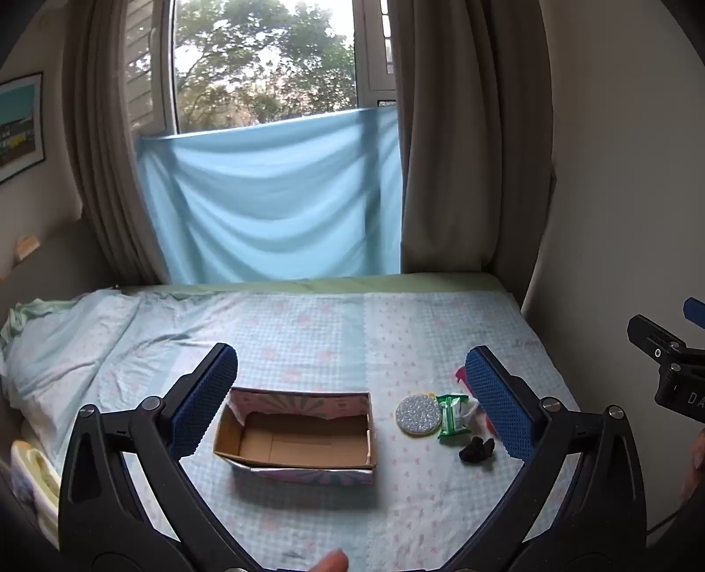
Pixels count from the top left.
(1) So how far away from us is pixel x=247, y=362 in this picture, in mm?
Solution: 717
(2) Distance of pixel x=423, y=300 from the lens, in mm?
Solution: 896
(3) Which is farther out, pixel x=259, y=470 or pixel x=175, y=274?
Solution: pixel x=175, y=274
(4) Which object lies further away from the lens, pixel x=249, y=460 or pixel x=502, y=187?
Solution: pixel x=502, y=187
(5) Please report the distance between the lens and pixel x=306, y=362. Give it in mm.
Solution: 717
